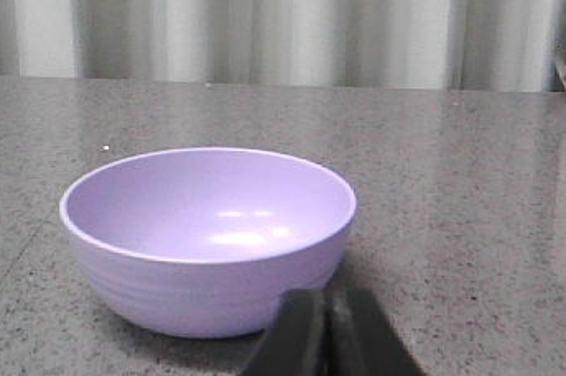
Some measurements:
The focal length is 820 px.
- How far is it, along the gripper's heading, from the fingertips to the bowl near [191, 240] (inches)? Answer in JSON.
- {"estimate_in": 10.8}
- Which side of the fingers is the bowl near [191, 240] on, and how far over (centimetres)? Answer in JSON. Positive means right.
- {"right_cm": -7.0}
